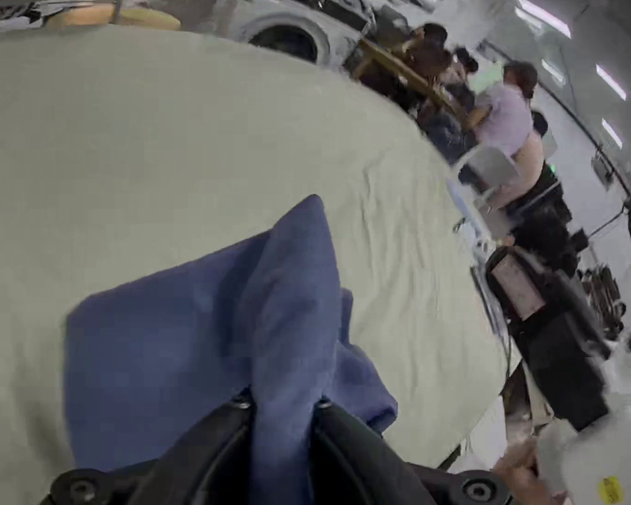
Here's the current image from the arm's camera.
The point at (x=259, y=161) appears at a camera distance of 34.2 centimetres.
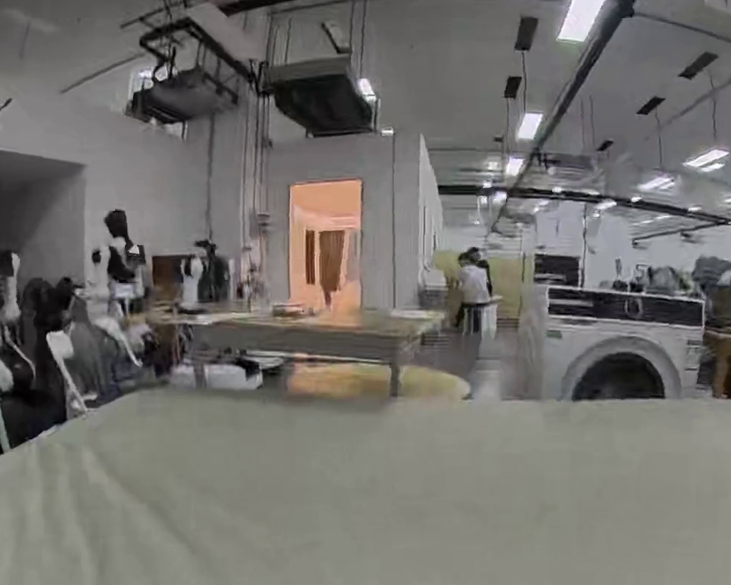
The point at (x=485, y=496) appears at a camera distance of 47.9 centimetres.
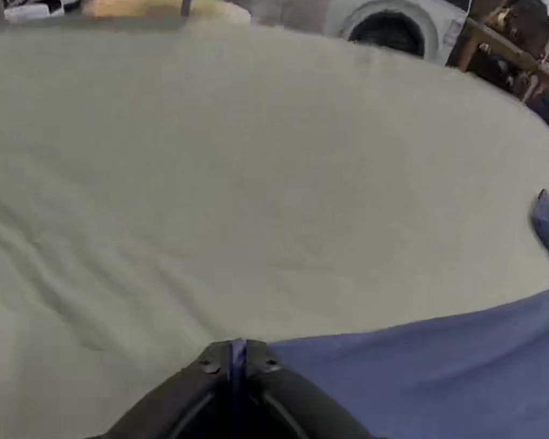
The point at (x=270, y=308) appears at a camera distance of 19.0 centimetres.
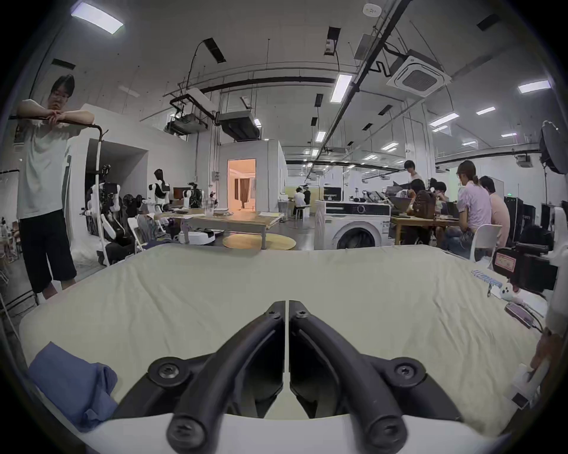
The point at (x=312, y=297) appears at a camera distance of 47.5 centimetres.
